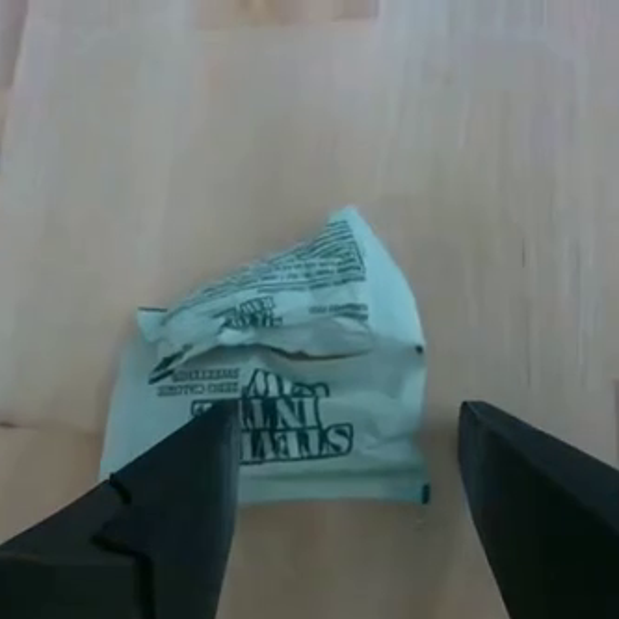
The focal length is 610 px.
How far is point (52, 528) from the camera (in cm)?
6.3
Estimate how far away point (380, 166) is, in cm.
12.3
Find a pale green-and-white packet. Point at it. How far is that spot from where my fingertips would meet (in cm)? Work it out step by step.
Where the fingertips would meet: pixel (363, 433), depth ≈ 10.9 cm
Pale green-and-white packet: pixel (272, 383), depth ≈ 10.9 cm
Ahead = object depth − fingertip depth = 10.9 − 10.9 = 0.0 cm
Right of the fingertips ≈ -1.6 cm
Down from the fingertips ≈ -0.9 cm
Straight-line distance = √(ahead² + right² + down²) = √(0.0² + (-1.6)² + (-0.9)²) = 1.8 cm
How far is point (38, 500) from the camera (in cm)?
11.8
